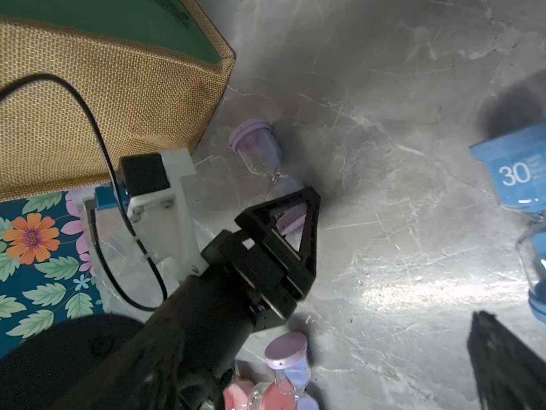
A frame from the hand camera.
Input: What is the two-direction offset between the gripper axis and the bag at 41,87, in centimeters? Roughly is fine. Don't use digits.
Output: Twenty-one centimetres left / three centimetres up
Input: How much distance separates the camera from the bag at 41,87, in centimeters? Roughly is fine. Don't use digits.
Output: Twenty-three centimetres
